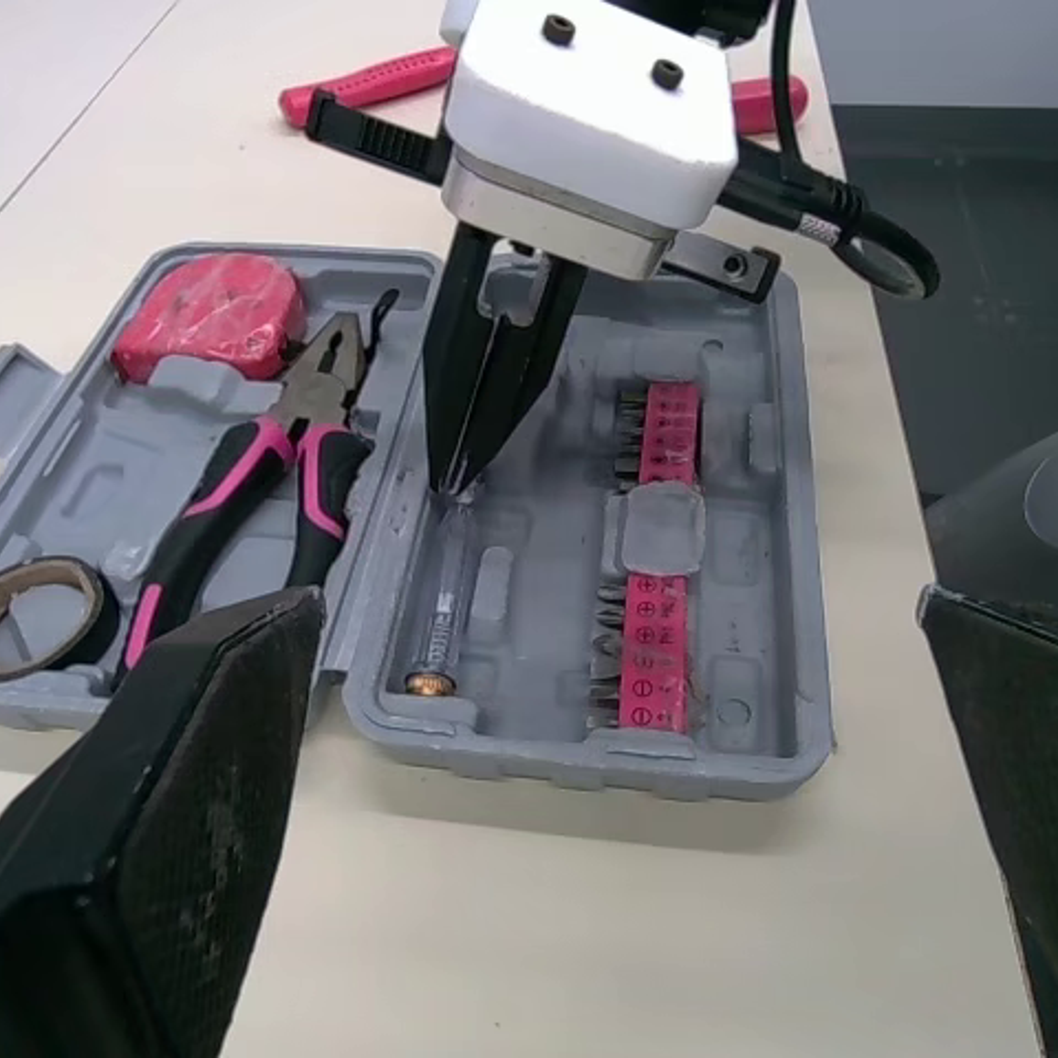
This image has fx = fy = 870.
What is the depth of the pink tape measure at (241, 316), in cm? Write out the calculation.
Physical span: about 6.3 cm
Endpoints: (132, 318), (304, 315)
Span in the image = sqrt((304 - 132)^2 + (318 - 315)^2) = 172 px
Distance from the camera = focal length * physical span / span in the image = 870 * 6.3 / 172 = 31.9 cm
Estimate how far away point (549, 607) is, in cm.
24.5
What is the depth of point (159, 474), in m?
0.286
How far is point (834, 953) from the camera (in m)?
0.195
